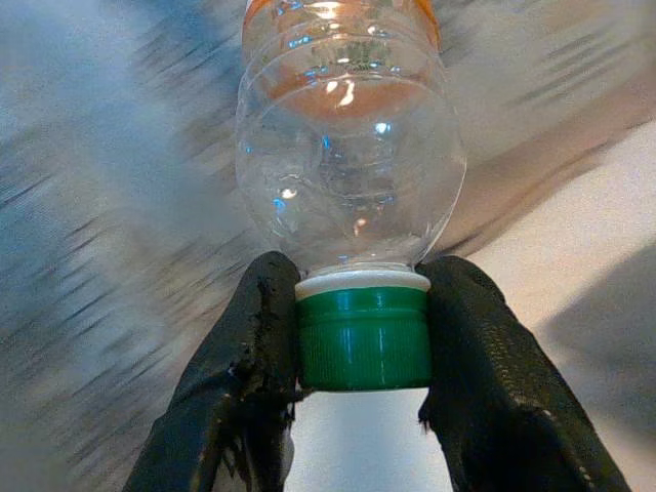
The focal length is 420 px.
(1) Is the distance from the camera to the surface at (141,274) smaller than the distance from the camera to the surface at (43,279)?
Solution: No
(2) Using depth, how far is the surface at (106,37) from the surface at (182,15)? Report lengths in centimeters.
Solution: My estimate is 5.4 centimetres.
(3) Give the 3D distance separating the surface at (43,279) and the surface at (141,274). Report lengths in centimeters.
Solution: Roughly 5.5 centimetres in a straight line.
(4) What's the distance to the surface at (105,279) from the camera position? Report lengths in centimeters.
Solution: Roughly 25.7 centimetres.
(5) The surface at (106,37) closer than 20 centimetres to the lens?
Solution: No
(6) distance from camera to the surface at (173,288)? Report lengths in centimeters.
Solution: Depth: 29.2 centimetres.
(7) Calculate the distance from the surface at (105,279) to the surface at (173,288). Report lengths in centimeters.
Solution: It's about 4.7 centimetres.
